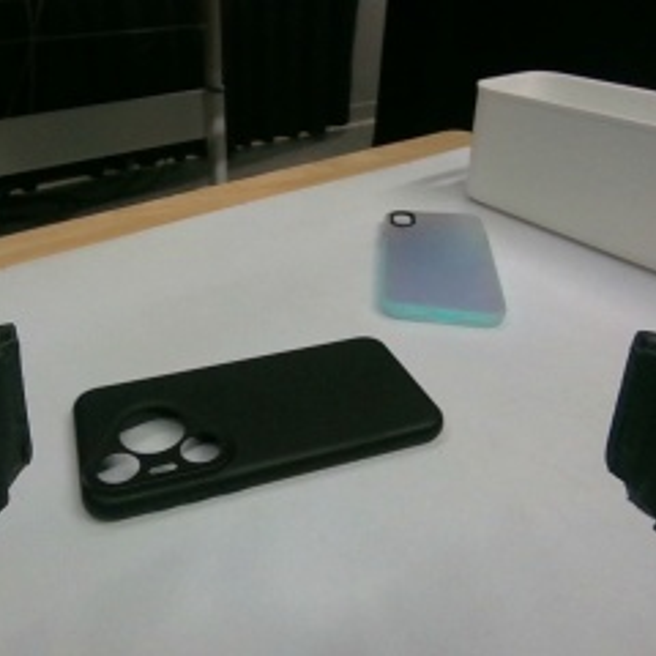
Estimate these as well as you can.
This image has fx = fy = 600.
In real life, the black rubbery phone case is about 16.0 cm long.
